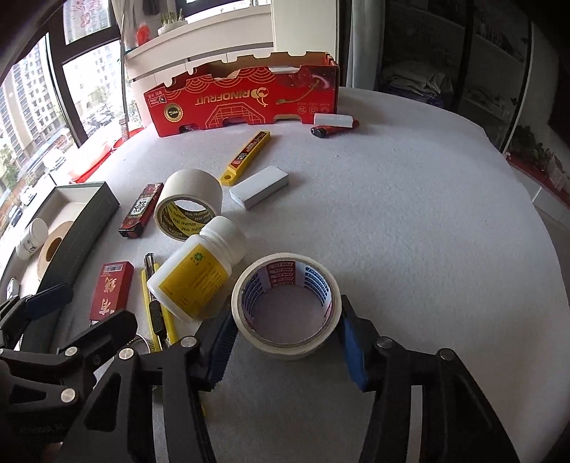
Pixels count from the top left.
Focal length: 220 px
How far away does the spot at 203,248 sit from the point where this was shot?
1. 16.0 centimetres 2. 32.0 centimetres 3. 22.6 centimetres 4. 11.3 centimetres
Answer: 4. 11.3 centimetres
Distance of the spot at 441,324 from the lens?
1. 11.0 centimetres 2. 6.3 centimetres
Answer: 1. 11.0 centimetres
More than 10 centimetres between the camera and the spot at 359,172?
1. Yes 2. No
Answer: 1. Yes
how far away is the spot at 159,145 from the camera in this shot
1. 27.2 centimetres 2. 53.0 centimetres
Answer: 1. 27.2 centimetres
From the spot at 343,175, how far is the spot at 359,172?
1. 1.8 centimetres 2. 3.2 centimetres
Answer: 1. 1.8 centimetres
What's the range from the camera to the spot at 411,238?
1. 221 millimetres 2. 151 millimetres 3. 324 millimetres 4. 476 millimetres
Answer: 2. 151 millimetres
